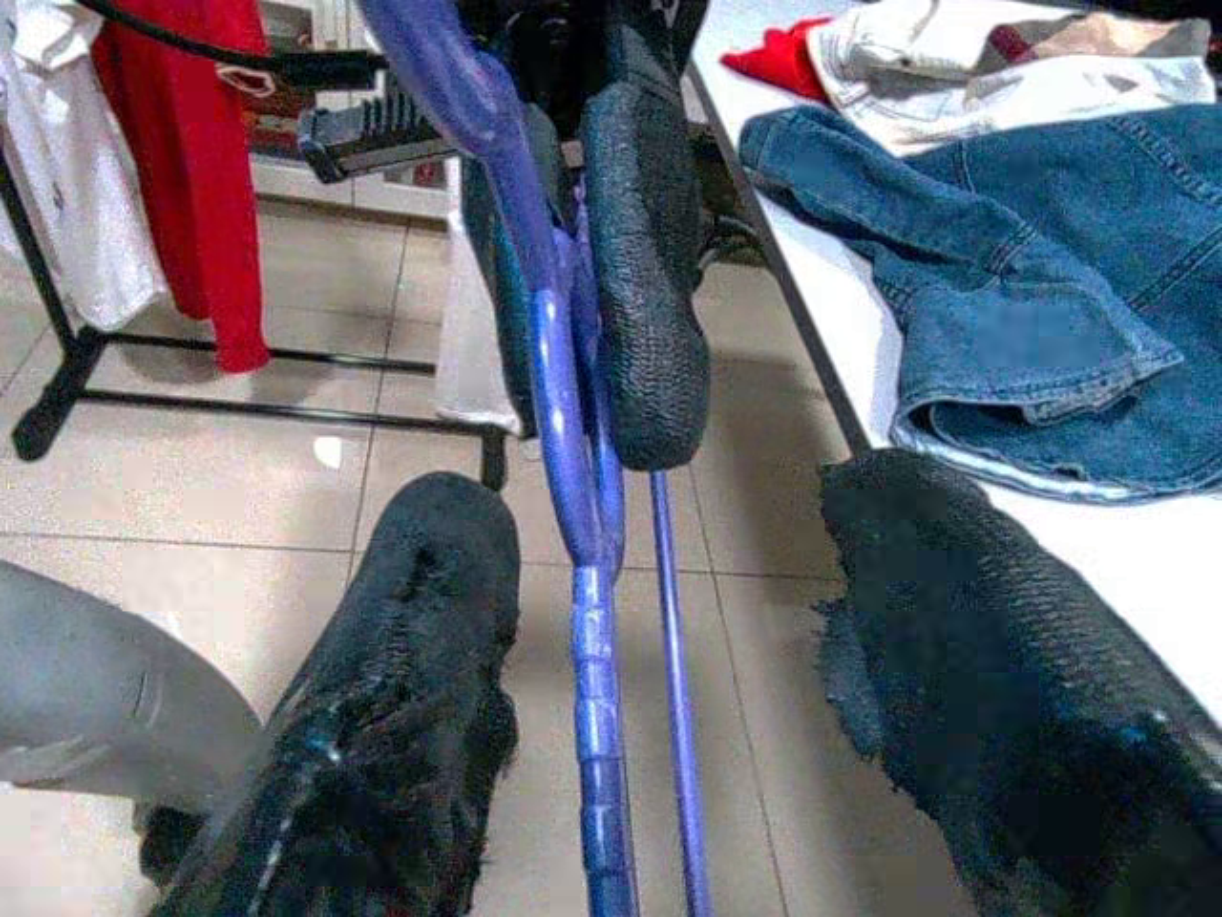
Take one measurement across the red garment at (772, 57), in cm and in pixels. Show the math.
Actual size ~ 8.2 cm
Edge pixels: (724, 55), (810, 59)
Size in pixels = sqrt((810 - 724)**2 + (59 - 55)**2) = 86 px
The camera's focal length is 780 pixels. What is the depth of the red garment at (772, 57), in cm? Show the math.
Distance = focal length * actual size / size in pixels = 780 * 8.2 / 86 = 74.4 cm
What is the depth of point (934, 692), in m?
0.07
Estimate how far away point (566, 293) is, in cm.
10.3
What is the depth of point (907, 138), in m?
0.63
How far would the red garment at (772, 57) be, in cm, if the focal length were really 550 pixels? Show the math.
Distance = focal length * actual size / size in pixels = 550 * 8.2 / 86 = 52.4 cm
